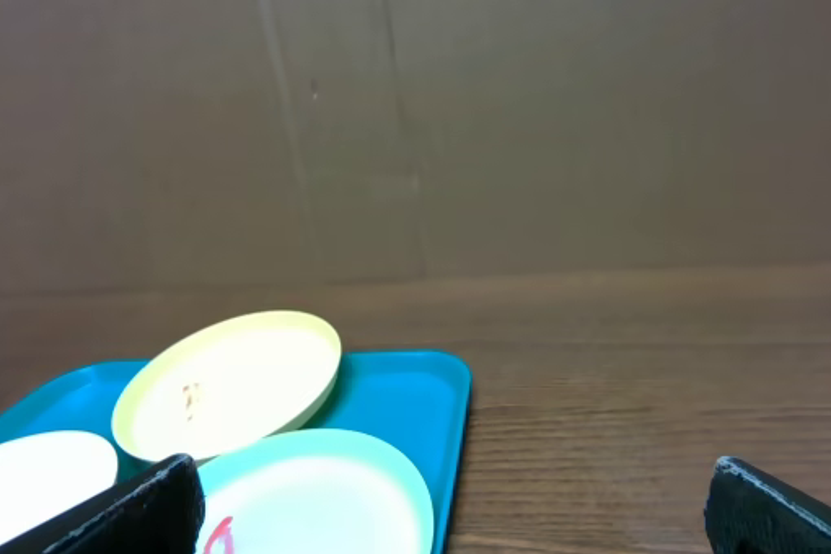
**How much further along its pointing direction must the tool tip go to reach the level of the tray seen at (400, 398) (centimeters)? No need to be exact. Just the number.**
29

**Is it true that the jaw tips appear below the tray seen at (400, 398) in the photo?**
yes

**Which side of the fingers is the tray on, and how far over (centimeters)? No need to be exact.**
left by 4

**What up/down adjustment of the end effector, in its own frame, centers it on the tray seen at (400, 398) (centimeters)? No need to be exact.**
down by 19

